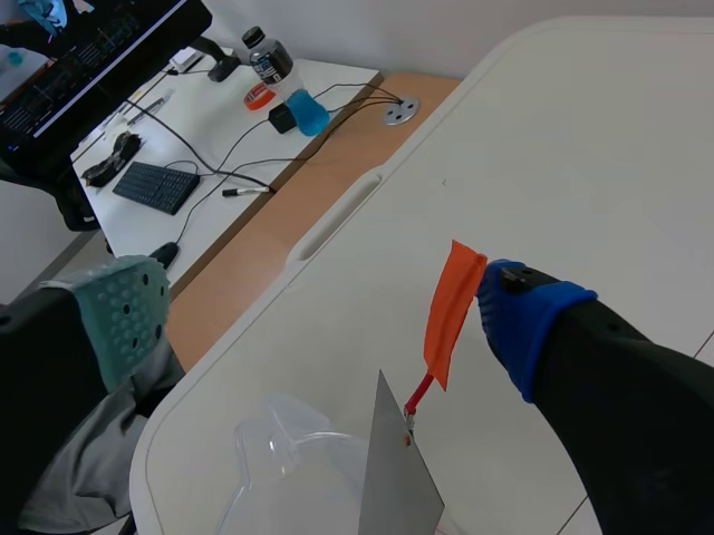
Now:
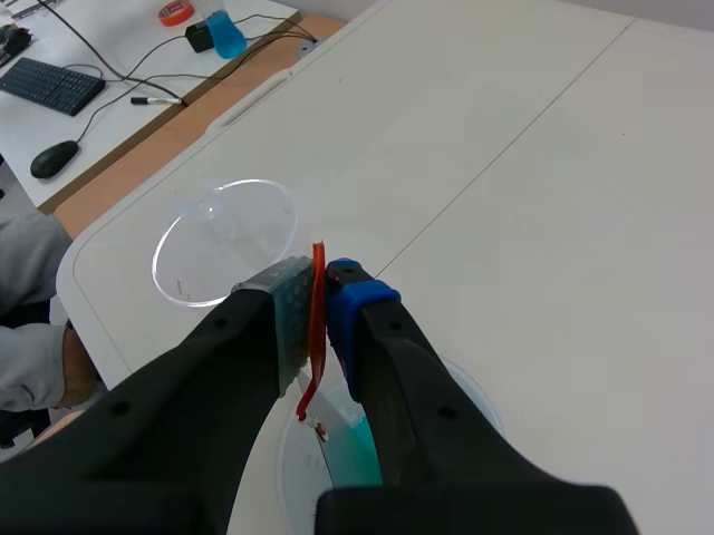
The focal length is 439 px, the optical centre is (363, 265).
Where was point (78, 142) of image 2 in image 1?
[178, 242]
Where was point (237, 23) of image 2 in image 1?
[317, 97]
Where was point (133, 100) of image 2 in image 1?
[224, 193]
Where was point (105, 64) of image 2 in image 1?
[199, 158]
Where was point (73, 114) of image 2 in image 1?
[173, 213]
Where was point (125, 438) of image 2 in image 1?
on the gripper
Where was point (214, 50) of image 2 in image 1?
[297, 129]
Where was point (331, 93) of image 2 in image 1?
[436, 202]
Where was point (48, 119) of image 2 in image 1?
[153, 220]
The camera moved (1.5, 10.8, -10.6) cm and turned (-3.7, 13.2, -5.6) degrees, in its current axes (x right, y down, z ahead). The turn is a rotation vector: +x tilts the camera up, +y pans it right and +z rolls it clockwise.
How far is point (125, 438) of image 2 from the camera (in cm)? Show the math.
Match in image 1: it moves with the camera, so can't triangulate
Estimated depth ≈ 5.8 cm
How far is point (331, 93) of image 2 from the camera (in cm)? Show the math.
Match in image 1: (436, 202)
Lens distortion: small
With the camera's turn undone = (436, 202) rotated by (3.7, -13.2, 5.6) degrees = (342, 176)
Parallax in y = 176 - 93 = 83 px
Pixels from centre = 176 - 265 = -89 px
Depth = (focal length * move down - pixels from centre * move ahead) / parallax = (439 * 10.8 - (-89) * (-10.6)) / 83 = (4741.2 - 943.4) / 83 = 3797.8 / 83 = 45.8 cm
